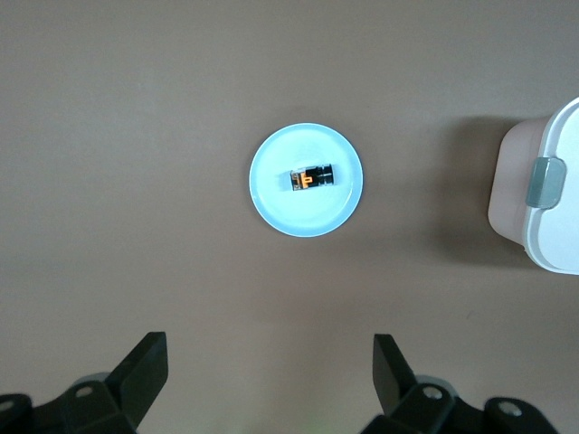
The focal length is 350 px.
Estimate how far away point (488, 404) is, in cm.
10.0
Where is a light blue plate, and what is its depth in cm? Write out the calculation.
Location: (312, 212)
Endpoints: (249, 179), (362, 179)
Apparent size = 362 − 249 = 113 px
Physical size ≈ 18.7 cm
Depth = focal length × physical size ÷ apparent size = 350 × 18.7 ÷ 113 = 57.9 cm
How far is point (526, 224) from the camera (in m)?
0.466
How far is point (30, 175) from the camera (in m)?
0.579
